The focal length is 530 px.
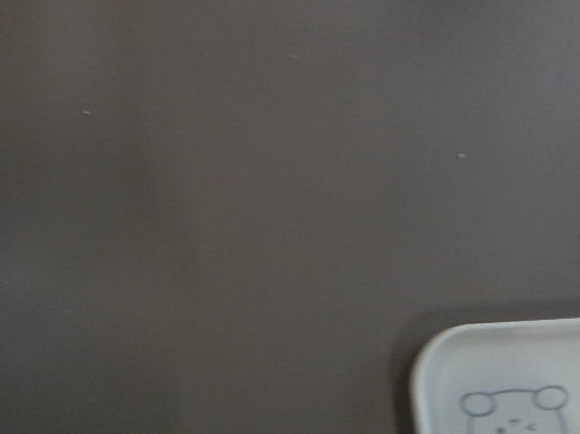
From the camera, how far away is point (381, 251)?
291 mm

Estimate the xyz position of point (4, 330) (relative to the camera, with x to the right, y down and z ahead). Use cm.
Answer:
(-14.2, 5.7, 26.0)

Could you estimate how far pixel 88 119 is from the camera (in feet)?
0.918

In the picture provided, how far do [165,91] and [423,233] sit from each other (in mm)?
162

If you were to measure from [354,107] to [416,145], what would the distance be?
4.1 cm

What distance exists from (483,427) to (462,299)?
65 mm

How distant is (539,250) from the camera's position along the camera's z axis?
0.996 ft

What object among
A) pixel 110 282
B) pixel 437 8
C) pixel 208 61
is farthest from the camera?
pixel 437 8

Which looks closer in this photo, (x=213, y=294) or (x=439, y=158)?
(x=213, y=294)

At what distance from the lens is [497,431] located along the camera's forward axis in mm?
283

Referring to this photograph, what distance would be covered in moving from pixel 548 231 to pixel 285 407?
0.174 metres

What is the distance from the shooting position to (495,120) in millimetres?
311

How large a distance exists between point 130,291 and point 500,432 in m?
0.203

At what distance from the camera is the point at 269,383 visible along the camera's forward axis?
274 millimetres

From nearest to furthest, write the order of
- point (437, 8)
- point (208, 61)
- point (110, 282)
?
point (110, 282), point (208, 61), point (437, 8)

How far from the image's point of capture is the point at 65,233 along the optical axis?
270 millimetres

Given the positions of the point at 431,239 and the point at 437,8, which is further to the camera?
the point at 437,8

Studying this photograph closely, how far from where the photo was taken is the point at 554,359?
0.961ft

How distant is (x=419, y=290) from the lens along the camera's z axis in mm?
291

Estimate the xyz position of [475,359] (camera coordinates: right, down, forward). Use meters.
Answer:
(0.097, 0.074, 0.287)

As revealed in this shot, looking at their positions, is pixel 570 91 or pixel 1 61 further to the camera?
pixel 570 91

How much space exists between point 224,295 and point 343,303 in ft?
0.206

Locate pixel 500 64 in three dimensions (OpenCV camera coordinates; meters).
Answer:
(0.123, -0.090, 0.316)
